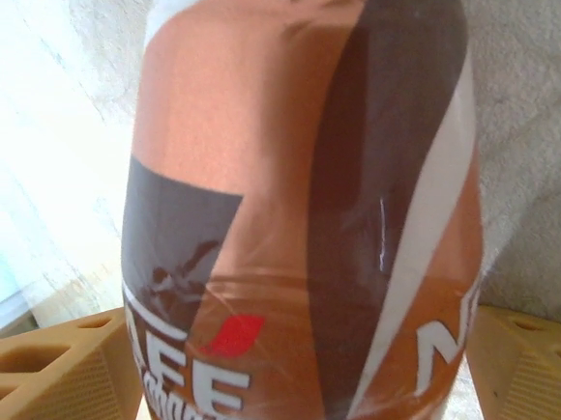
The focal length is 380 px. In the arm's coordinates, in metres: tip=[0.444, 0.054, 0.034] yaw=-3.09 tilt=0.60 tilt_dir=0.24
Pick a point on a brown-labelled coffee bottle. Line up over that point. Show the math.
Brown-labelled coffee bottle: pixel (301, 189)
Spot straight below the gripper: (351, 272)
Offset right in the image ~ 0.008 m (measured in the arm's xy plane; from this camera angle, the point appears left of the landing spot)
Offset up in the image ~ 0.050 m
Image right, in the arm's axes = (cos(yaw), sin(yaw)) = (cos(-3.09), sin(-3.09)) = (-0.999, -0.052)
Image up, in the arm's axes = (-sin(yaw), cos(yaw)) = (0.052, -0.999)
Move = offset right * image right + offset up * image up = 0.008 * (-0.999, -0.052) + 0.050 * (0.052, -0.999) = (-0.005, -0.050) m
New position = tip + move = (0.444, 0.054) + (-0.005, -0.050) = (0.439, 0.004) m
Distance to move = sqrt((-0.005)**2 + (-0.050)**2) = 0.050 m
Already lined up (within 0.02 m)? 0.050 >= 0.02, so no
